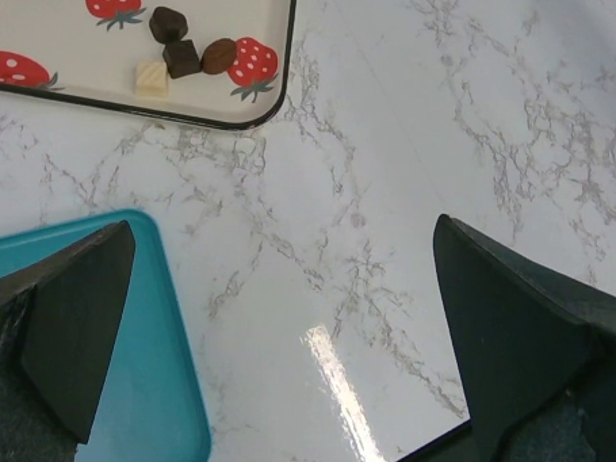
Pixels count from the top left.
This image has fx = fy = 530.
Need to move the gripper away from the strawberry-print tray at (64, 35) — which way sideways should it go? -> right
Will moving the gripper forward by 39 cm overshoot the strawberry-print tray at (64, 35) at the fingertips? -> yes
